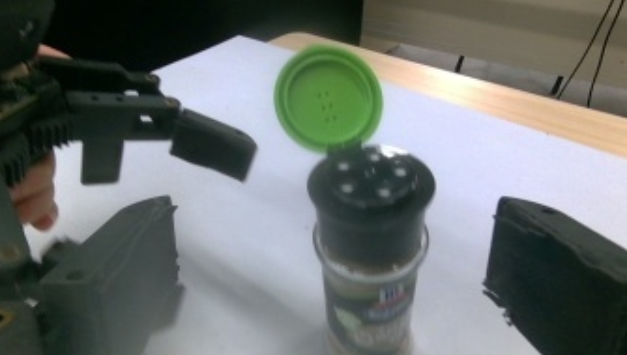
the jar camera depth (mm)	136
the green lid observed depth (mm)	156
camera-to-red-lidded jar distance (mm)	No red-lidded jar in this image
